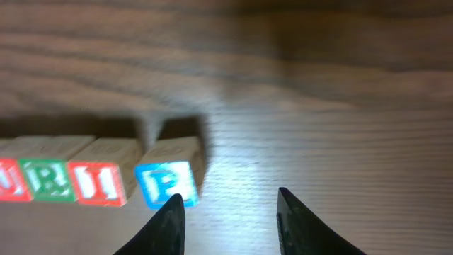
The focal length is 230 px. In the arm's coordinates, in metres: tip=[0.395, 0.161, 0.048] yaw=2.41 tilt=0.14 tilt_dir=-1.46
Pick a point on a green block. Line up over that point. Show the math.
Green block: pixel (44, 172)
Going straight down, the gripper lands at: (233, 151)
Error right in the image ~ -0.107 m
Error up in the image ~ -0.005 m
Image right, in the arm's axes = (cos(yaw), sin(yaw)) = (cos(2.41), sin(2.41)) = (-0.744, 0.668)
Image up, in the arm's axes = (-sin(yaw), cos(yaw)) = (-0.668, -0.744)
Move = error right * image right + error up * image up = -0.107 * (-0.744, 0.668) + (-0.005) * (-0.668, -0.744) = (0.083, -0.068) m
Goal = tip + move = (0.395, 0.161) + (0.083, -0.068) = (0.478, 0.093) m
Length of the move = sqrt(0.083**2 + (-0.068)**2) = 0.107 m
Lined up to begin with (within 0.02 m)? 0.107 >= 0.02, so no
